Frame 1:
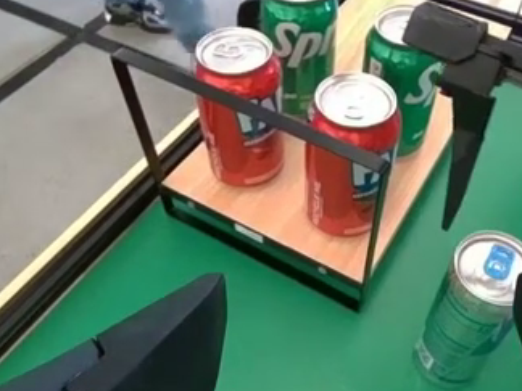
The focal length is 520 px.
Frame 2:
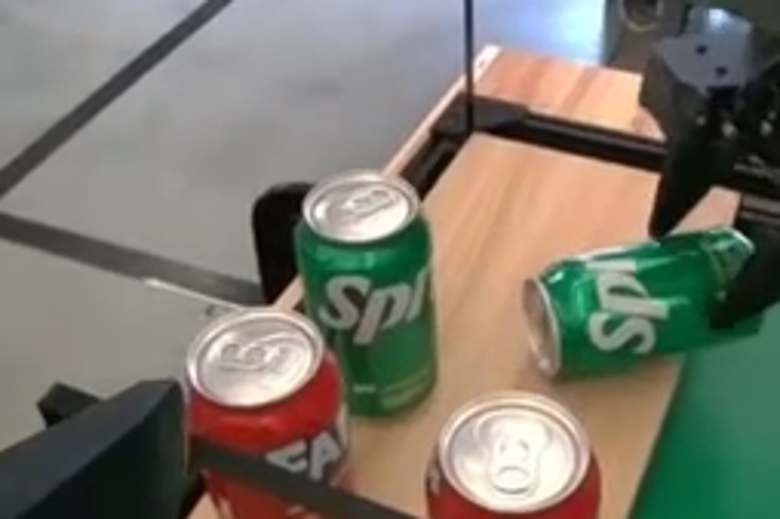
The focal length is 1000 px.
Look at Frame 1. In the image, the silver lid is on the right.
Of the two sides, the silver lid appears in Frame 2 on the right.
